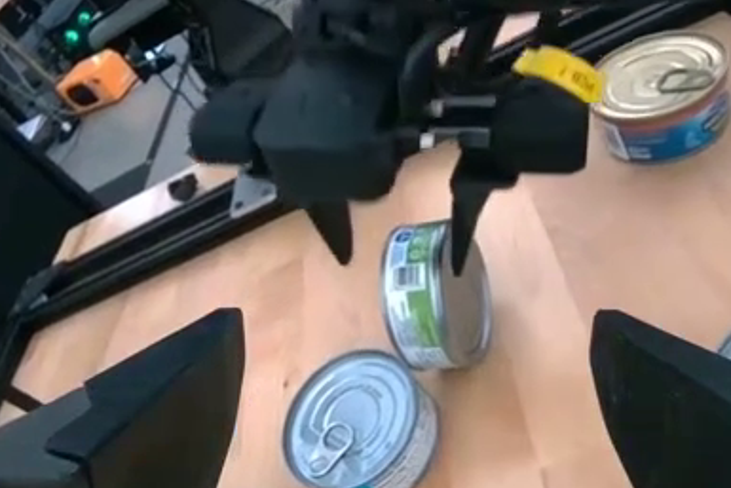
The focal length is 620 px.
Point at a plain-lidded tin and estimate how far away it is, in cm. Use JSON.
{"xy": [361, 431], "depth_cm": 33.8}
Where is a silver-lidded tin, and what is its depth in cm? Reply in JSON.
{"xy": [437, 308], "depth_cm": 31.0}
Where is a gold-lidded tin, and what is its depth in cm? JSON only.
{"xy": [659, 109], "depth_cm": 37.6}
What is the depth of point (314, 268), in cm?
50.7
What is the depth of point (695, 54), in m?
0.390
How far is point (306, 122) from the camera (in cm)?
22.8
